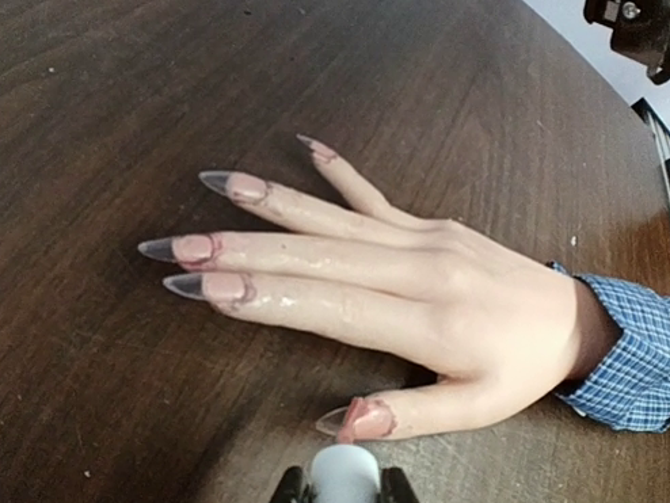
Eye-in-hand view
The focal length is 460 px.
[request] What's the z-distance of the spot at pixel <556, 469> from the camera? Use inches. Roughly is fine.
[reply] ~7 in.
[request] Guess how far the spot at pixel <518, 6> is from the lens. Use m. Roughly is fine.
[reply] ~0.46 m.
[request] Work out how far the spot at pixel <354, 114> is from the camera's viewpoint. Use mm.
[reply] ~223 mm.
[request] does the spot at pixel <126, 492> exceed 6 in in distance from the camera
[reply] No.
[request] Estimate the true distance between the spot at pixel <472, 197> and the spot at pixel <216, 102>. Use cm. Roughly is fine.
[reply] ~14 cm.
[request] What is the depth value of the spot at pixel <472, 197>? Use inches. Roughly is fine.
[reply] ~9 in.
